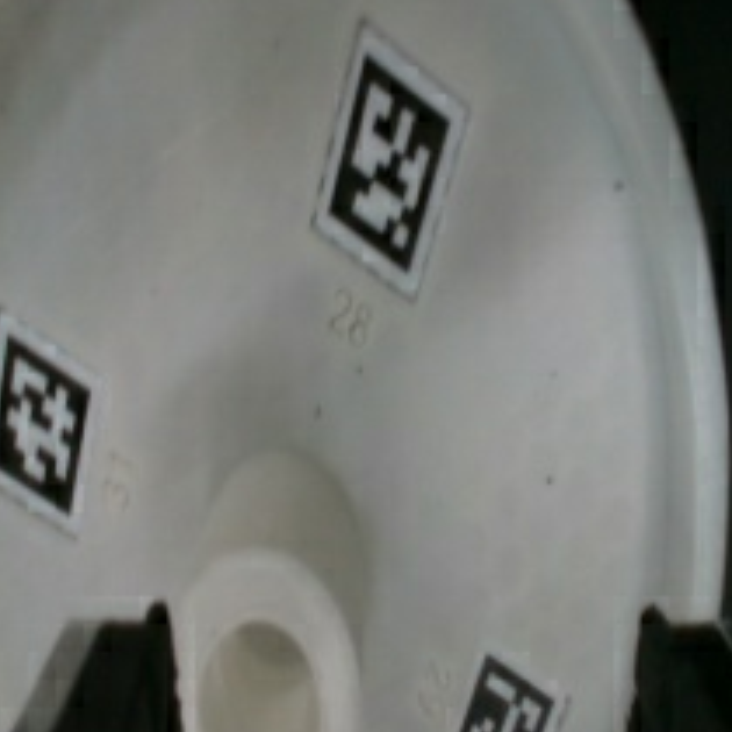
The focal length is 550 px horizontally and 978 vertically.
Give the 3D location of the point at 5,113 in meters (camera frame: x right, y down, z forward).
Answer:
(-0.075, -0.030, 0.115)

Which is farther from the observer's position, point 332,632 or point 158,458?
point 158,458

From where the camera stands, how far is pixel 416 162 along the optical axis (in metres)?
0.117

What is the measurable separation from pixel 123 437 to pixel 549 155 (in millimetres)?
102

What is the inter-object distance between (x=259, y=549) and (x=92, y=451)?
0.049 m

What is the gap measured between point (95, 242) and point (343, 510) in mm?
64

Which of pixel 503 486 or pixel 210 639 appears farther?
pixel 503 486

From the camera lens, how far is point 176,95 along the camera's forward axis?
114 millimetres

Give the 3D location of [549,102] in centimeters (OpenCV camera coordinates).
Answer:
(3.8, -3.1, 11.4)

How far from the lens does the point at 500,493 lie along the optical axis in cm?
13.2

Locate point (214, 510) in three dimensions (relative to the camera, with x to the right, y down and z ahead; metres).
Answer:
(-0.036, 0.019, 0.130)

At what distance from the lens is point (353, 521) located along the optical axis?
0.434 feet

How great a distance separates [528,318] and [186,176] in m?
0.077

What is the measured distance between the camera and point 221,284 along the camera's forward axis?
0.400 feet

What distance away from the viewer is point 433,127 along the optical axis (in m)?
0.115

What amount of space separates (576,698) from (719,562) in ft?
0.129

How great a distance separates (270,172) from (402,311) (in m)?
0.033

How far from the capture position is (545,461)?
13.0 cm

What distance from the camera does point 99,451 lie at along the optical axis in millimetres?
129

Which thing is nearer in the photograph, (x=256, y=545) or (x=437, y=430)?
(x=256, y=545)

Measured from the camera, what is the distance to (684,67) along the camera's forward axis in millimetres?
118
